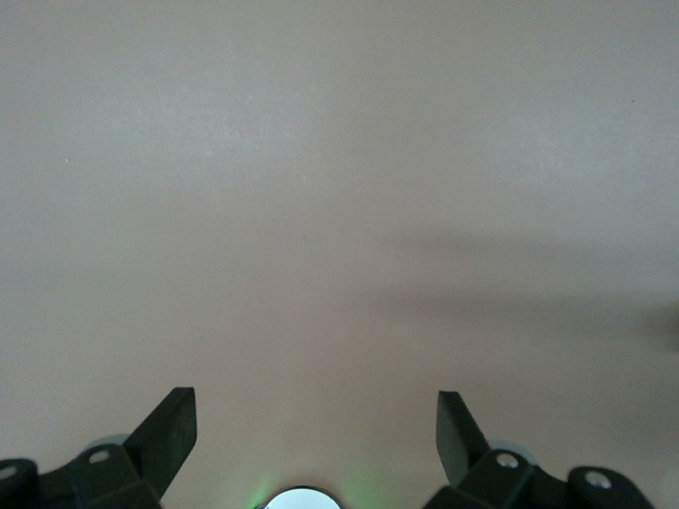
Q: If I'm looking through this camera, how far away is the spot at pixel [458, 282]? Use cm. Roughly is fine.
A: It's 64 cm away.
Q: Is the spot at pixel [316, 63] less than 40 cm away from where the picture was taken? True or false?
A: False.
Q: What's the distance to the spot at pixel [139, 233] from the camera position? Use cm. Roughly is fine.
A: That's 62 cm.
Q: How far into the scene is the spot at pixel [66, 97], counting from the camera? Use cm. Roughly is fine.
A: It's roughly 58 cm from the lens.
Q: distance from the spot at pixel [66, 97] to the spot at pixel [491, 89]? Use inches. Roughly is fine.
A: Estimated: 24 in.
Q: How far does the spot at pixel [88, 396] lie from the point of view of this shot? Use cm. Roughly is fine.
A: It's 67 cm away.
